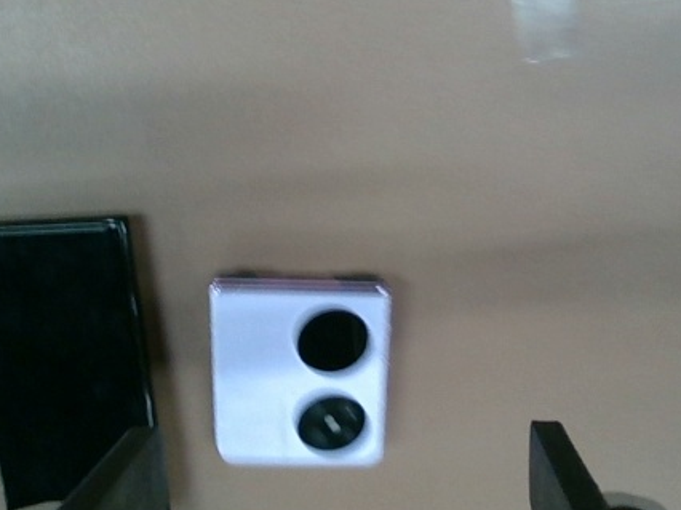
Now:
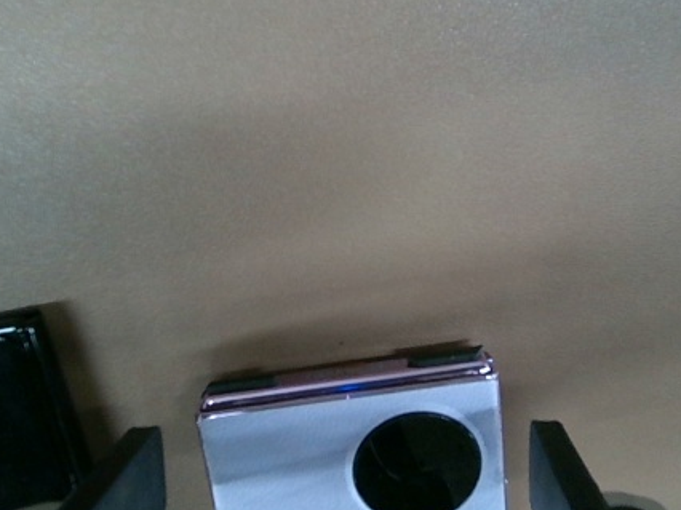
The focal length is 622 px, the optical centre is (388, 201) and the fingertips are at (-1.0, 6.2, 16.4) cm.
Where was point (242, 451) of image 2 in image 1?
[233, 316]
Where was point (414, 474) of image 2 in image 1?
[330, 343]
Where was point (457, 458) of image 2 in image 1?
[356, 335]
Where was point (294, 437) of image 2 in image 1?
[265, 312]
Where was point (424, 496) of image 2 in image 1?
[332, 355]
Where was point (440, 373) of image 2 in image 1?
[355, 289]
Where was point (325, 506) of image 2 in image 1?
[276, 354]
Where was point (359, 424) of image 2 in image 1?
[304, 310]
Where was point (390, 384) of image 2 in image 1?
[325, 290]
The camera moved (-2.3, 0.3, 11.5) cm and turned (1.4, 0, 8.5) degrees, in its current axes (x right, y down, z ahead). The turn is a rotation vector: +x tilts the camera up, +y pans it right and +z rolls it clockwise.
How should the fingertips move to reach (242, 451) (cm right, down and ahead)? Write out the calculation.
Match in image 1: (233, 316)
Lens distortion: small
Corrected for the turn = (233, 316) rotated by (-1.4, 0, -8.5) degrees = (252, 354)
Disparity in y = 354 - 451 = -97 px
Pixels from centre = 354 - 201 = 153 px
Depth = (focal length × move down - pixels from centre × move ahead) / disparity = (622 × 0.3 - 153 × 11.5) / (-97) = (186.6 - 1759.5) / (-97) = -1572.9 / (-97) = 16.2 cm
Right of the camera = (x - centre x) × depth / focal length = (242 - 388) × 16.2 / 622 = -3.8 cm
Down from the camera = (y - centre y) × depth / focal length = (451 - 201) × 16.2 / 622 = 6.5 cm
From the fingertips = (right, down, depth) - fingertips = (-3.8, 6.5, 16.2) - (-1.0, 6.2, 16.4) = (-2.8, 0.3, -0.2) cm
Is that point where the fingertips would close? maybe
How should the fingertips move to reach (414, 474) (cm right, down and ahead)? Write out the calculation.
Match in image 1: (330, 343)
Lens distortion: small
Corrected for the turn = (330, 343) rotated by (-1.4, 0, -8.5) degrees = (353, 366)
Disparity in y = 366 - 474 = -108 px
Pixels from centre = 366 - 201 = 165 px
Depth = (focal length × move down - pixels from centre × move ahead) / disparity = (622 × 0.3 - 165 × 11.5) / (-108) = (186.6 - 1897.5) / (-108) = -1710.9 / (-108) = 15.8 cm
Right of the camera = (x - centre x) × depth / focal length = (414 - 388) × 15.8 / 622 = 0.7 cm
Down from the camera = (y - centre y) × depth / focal length = (474 - 201) × 15.8 / 622 = 6.9 cm
From the fingertips = (right, down, depth) - fingertips = (0.7, 6.9, 15.8) - (-1.0, 6.2, 16.4) = (1.7, 0.7, -0.6) cm
Is that point where the fingertips would close? yes
